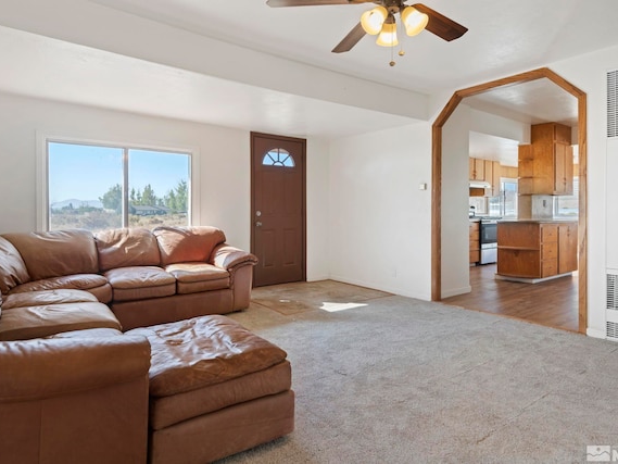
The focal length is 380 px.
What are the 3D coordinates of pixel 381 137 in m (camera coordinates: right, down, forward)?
(1.01, -1.31, 5.30)

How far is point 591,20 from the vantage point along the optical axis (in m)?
2.78

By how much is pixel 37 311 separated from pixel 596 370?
367 cm

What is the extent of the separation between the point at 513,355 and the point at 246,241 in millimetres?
3625

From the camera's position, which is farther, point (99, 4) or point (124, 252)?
point (124, 252)

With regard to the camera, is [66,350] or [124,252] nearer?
[66,350]

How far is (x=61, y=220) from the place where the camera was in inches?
165

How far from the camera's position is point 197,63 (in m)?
3.04

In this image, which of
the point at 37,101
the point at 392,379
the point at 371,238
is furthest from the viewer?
the point at 371,238

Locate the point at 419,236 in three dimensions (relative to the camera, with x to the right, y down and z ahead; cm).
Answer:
(140, 5, 483)

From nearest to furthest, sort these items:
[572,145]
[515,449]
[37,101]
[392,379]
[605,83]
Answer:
[515,449] < [392,379] < [605,83] < [37,101] < [572,145]

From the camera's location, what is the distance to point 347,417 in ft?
6.63

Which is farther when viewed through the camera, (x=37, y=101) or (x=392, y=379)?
(x=37, y=101)

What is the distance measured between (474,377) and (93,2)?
357 centimetres

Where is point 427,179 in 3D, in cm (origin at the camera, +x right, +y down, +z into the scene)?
(145, -64, 470)

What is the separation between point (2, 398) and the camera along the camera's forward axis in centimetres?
121

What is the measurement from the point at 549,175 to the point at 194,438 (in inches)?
263

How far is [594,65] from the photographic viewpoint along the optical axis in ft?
10.9

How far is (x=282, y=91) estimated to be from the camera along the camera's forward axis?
353cm

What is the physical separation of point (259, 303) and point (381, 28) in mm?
3237

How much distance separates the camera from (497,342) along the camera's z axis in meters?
3.18

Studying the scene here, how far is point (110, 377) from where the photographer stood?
4.46ft

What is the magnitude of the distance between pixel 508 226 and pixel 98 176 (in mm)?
5986
